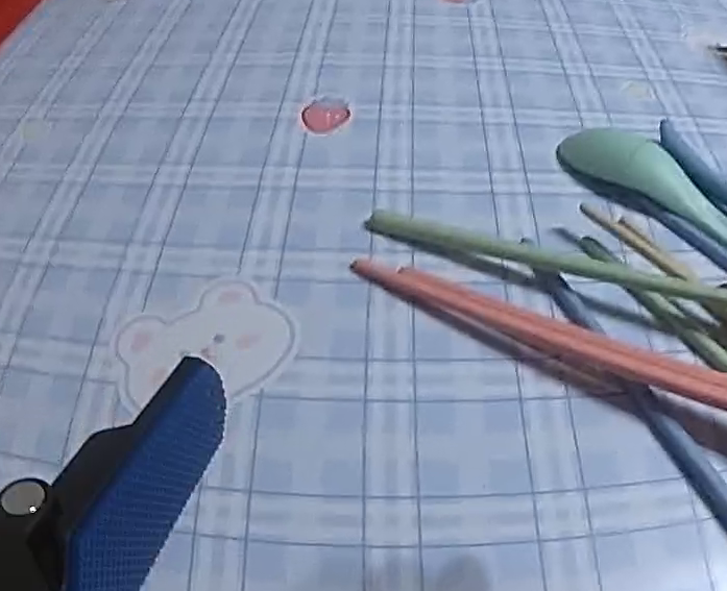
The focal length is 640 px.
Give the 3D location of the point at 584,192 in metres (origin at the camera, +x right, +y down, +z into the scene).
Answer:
(0.098, -0.045, 0.270)

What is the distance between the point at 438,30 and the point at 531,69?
0.066m

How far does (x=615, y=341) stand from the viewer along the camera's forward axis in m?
0.203

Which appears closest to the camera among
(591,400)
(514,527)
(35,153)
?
(514,527)

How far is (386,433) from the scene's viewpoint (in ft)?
0.671

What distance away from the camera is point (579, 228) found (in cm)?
25.7

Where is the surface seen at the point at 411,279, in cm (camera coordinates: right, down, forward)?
(1.8, -0.6, 23.9)

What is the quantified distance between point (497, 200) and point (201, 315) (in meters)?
0.132

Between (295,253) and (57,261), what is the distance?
0.342 feet

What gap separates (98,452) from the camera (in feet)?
0.286

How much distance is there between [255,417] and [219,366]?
0.078 ft

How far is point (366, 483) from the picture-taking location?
0.194 m

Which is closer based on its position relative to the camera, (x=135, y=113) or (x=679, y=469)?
(x=679, y=469)

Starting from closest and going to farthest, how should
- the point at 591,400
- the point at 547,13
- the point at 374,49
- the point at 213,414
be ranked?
the point at 213,414, the point at 591,400, the point at 374,49, the point at 547,13

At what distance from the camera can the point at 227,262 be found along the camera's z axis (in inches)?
9.88

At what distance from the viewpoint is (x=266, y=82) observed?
12.92 inches

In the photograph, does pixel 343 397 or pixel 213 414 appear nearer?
pixel 213 414

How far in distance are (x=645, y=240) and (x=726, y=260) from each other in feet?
0.122

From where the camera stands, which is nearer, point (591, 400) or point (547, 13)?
point (591, 400)

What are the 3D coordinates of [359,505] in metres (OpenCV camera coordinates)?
(-0.003, 0.064, 0.189)

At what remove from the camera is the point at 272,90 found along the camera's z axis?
32.4 centimetres

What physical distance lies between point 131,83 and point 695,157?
0.300m

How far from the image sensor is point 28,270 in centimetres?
24.9
